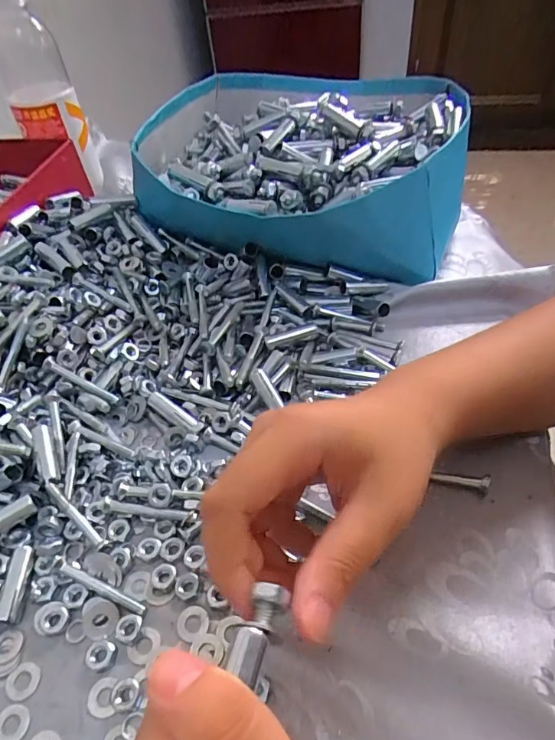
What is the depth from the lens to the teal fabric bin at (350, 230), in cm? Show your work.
Opposite edges: (131, 143), (462, 186)
Actual span across the line of sight ≈ 31.0 cm
Apparent span = sqrt((462 - 131)^2 + (186 - 143)^2) = 334 px
Focal length ≈ 470 px
Depth = focal length * actual span / apparent span = 470 * 31.0 / 334 = 43.6 cm
